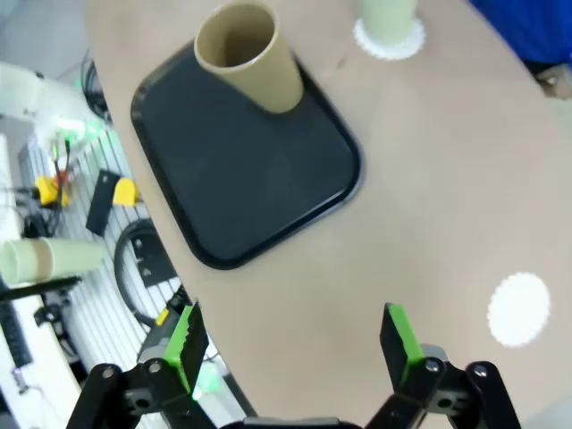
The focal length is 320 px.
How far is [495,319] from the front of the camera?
1.130ft

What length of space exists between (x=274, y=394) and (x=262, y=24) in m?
0.46

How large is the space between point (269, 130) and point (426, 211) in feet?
0.74

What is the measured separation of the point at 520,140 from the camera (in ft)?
1.11

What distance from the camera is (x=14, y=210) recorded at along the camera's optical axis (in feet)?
2.25

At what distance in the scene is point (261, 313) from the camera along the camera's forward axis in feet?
1.37

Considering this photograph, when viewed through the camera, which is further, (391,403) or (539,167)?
(539,167)

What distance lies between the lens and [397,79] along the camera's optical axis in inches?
14.93

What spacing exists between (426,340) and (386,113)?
29.3 cm

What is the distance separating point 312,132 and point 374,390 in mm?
347

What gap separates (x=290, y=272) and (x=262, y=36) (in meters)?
0.29

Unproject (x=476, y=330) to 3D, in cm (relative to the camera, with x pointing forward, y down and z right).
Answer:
(35.0, 13.7, 23.7)

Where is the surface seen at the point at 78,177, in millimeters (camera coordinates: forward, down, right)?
(685, -113, -530)

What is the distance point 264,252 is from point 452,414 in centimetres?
34.3

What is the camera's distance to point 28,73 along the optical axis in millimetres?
474

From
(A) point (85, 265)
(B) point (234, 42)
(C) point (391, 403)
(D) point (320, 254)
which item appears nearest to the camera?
(C) point (391, 403)

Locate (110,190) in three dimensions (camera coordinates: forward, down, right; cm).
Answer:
(64.2, -7.0, -39.9)

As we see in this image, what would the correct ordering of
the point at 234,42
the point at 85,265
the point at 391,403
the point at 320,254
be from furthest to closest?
the point at 85,265
the point at 320,254
the point at 234,42
the point at 391,403

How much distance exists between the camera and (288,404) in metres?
0.41

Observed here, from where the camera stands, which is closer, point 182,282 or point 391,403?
point 391,403

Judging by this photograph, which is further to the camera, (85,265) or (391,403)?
(85,265)

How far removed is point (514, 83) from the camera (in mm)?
338

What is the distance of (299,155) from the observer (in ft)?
1.33
